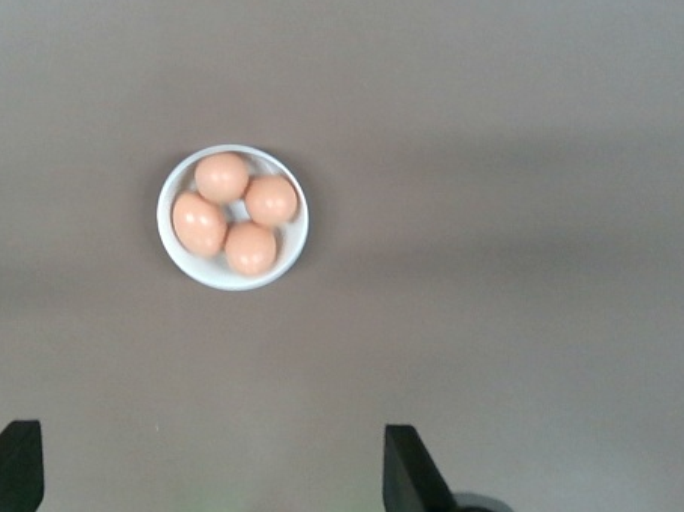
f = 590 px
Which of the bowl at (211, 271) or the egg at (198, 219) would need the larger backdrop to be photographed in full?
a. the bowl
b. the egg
a.
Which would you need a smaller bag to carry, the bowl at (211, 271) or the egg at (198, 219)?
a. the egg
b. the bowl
a.
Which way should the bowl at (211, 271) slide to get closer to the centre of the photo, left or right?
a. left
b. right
b.
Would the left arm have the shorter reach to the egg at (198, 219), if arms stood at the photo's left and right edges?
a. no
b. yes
b.
